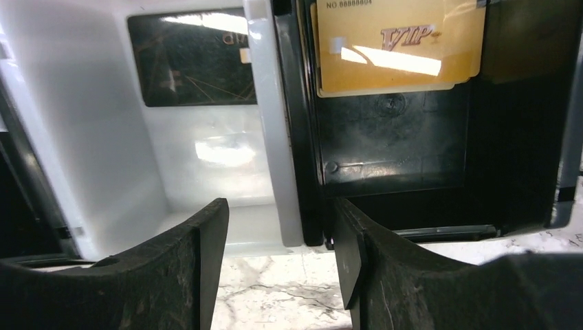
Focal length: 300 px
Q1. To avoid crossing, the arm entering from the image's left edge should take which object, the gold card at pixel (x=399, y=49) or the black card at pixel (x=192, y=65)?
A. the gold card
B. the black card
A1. B

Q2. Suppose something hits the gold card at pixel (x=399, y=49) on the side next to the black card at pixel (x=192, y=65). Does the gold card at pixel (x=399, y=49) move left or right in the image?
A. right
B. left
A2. A

